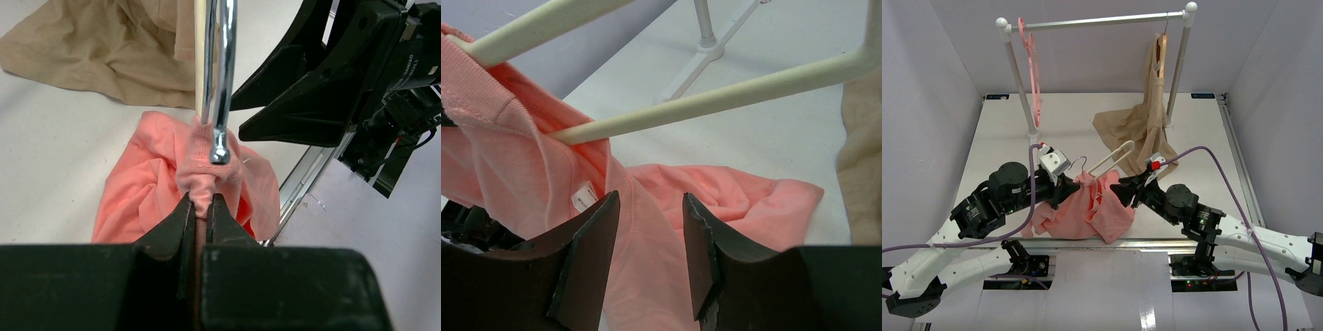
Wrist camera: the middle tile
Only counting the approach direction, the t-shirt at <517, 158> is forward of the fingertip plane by 25 mm.
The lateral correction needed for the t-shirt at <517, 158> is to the left.
